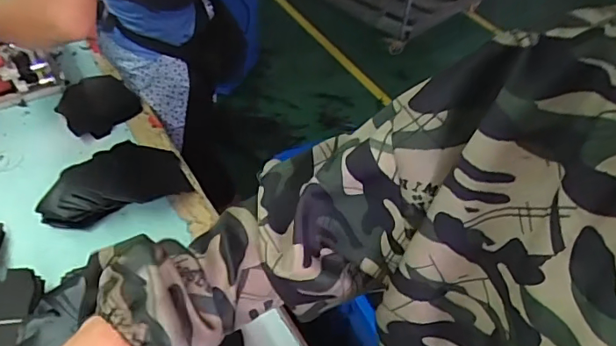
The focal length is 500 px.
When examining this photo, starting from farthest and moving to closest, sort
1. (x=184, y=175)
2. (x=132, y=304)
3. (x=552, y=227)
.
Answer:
(x=184, y=175) > (x=132, y=304) > (x=552, y=227)

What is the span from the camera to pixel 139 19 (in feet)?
2.811

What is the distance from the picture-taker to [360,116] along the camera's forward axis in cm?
229.7

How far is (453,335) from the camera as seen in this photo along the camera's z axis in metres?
0.359

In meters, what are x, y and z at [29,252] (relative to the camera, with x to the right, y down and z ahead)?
(-0.406, 0.116, 0.725)

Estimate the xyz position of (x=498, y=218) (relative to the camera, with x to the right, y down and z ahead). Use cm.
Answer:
(11.5, 2.7, 30.1)

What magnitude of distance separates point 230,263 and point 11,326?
40.0 centimetres

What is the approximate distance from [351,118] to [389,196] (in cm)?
194.2

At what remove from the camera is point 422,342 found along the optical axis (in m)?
0.366

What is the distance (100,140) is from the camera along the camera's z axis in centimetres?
86.4

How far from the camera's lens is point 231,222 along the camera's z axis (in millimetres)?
382

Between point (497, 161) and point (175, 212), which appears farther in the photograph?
point (175, 212)

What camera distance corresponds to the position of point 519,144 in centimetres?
27.4

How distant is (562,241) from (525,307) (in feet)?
0.153

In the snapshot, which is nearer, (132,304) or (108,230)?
(132,304)

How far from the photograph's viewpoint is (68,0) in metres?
0.646

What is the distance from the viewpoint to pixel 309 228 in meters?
0.362

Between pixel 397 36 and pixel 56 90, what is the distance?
2.061m

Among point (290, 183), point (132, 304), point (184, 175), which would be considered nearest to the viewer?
point (132, 304)

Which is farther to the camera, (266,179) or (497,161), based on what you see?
(266,179)

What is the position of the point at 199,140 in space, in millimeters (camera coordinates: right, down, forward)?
(-353, -104, 1624)

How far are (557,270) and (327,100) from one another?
206.8 cm

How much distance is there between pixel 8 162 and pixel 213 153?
2.754ft
